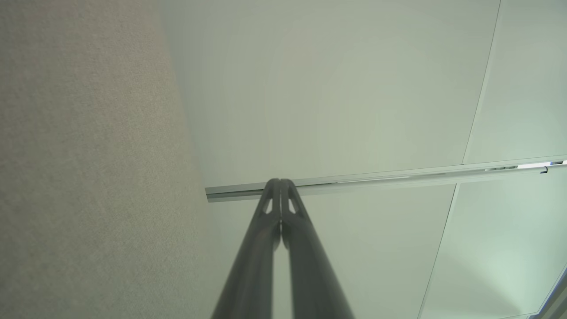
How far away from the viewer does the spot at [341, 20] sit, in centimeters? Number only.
59.9
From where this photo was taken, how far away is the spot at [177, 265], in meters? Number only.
0.274
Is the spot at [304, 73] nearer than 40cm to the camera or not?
no
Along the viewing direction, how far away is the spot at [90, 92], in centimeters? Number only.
17.4
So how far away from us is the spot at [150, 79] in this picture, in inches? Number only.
10.8
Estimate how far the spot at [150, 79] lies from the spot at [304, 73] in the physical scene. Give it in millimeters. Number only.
484
